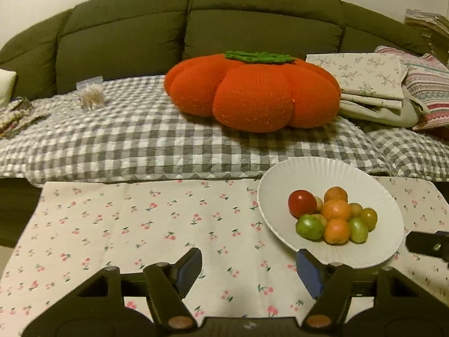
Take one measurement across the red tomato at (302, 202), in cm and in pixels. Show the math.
Real span ≈ 3.6 cm
Edge pixels: (288, 206), (315, 199)
Span in the image = √((315 − 288)² + (206 − 199)²) = 28 px
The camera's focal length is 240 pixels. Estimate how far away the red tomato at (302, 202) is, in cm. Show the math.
Distance = focal length × real span ÷ span in the image = 240 × 3.6 ÷ 28 = 30.9 cm
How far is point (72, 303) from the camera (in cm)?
5.6
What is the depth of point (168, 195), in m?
0.344
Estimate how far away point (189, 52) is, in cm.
71.5
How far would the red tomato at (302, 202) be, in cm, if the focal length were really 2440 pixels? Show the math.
Distance = focal length × real span ÷ span in the image = 2440 × 3.6 ÷ 28 = 313.7 cm
